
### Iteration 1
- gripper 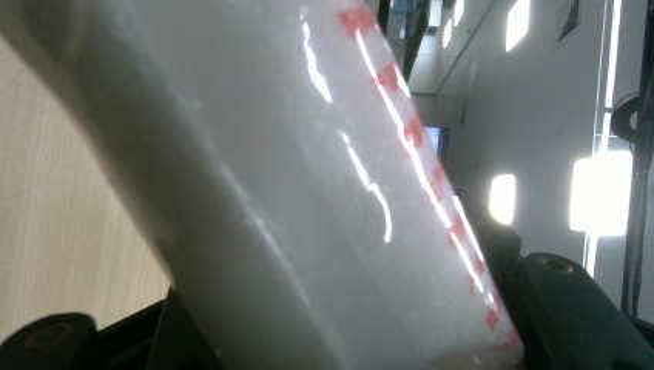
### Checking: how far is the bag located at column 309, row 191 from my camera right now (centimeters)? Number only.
5.5

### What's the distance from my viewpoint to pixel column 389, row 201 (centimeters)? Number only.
5.7

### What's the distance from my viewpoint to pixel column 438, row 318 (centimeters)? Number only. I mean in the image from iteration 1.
6.0


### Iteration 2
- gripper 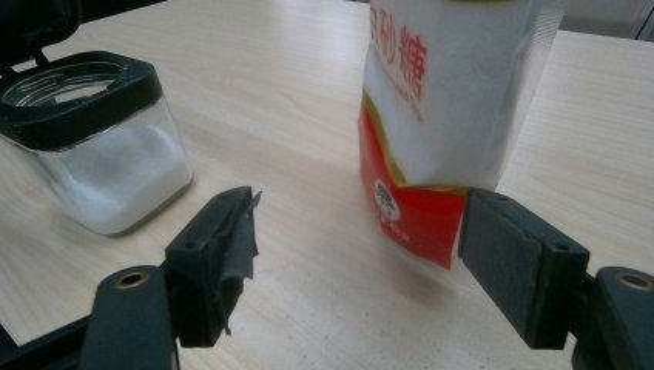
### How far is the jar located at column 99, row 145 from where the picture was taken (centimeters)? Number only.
16.8

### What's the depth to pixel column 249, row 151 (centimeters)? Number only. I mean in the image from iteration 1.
5.2


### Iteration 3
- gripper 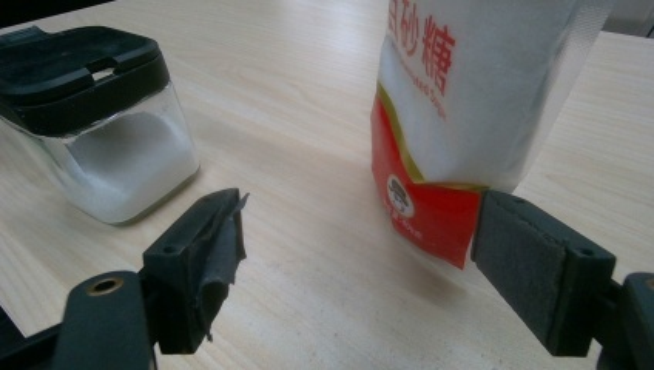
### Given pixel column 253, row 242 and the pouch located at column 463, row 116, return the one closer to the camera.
pouch located at column 463, row 116

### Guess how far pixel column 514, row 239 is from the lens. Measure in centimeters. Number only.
8.2

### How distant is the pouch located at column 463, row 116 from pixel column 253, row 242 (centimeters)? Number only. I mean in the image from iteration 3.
13.1

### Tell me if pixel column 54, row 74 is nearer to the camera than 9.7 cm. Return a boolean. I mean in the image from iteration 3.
false

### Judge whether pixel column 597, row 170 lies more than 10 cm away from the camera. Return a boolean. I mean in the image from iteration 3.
true

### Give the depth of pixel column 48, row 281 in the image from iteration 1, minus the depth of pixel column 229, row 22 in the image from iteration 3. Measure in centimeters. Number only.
-26.9

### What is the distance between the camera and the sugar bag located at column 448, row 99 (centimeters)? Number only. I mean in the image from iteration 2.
10.9

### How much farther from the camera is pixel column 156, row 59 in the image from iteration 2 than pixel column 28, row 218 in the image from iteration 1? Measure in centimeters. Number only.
23.9

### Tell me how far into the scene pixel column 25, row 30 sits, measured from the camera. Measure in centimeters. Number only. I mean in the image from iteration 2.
18.9

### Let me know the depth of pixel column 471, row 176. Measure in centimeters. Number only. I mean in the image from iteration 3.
12.5

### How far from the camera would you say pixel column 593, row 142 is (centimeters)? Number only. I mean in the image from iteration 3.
25.5

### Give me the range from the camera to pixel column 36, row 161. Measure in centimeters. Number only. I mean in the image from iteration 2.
16.2

